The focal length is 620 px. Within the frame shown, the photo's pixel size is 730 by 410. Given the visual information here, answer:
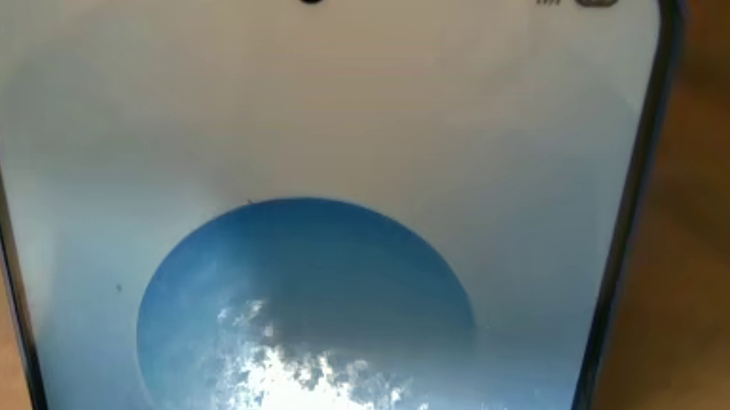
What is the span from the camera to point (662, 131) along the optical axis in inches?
3.06

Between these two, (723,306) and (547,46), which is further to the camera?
(723,306)

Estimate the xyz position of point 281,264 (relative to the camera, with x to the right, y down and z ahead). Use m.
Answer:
(-0.010, 0.007, 0.071)

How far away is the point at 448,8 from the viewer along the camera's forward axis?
63mm

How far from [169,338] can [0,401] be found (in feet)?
0.137

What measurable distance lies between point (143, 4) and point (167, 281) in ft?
0.101

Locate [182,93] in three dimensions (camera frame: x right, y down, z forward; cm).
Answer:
(-1.9, -1.2, 6.4)

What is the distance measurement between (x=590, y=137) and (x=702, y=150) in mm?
20

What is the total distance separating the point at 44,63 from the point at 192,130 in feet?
0.055

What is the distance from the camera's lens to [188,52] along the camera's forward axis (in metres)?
0.063

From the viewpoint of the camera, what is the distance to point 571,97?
0.067 m

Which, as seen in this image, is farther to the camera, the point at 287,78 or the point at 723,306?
the point at 723,306

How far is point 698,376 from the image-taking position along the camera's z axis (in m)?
0.091

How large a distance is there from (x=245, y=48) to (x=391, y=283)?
0.102 feet

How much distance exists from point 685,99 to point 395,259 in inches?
1.54

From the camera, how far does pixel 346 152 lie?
67mm

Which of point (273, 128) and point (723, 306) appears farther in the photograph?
point (723, 306)

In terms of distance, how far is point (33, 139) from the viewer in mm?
65

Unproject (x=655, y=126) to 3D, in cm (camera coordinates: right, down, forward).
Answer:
(3.1, -0.8, 6.9)

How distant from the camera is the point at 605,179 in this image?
7.0cm

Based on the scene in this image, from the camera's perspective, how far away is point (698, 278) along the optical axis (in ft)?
0.279
